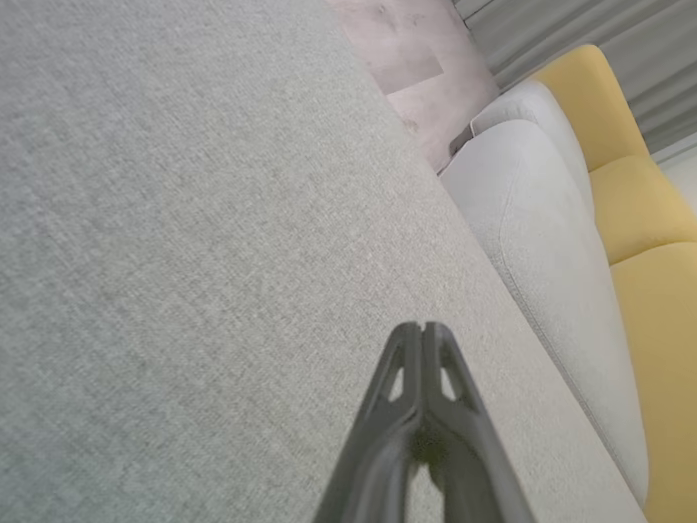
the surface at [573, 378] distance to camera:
0.64 m
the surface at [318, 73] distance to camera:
0.33 m
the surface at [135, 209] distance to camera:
0.17 m
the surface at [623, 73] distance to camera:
3.14 m
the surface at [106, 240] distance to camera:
0.16 m
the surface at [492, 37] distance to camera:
3.37 m
